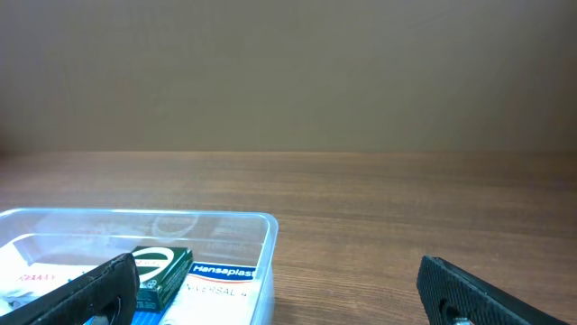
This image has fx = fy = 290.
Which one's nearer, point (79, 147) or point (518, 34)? Point (518, 34)
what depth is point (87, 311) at Roughly 2.7 inches
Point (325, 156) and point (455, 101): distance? Roughly 10.3 inches
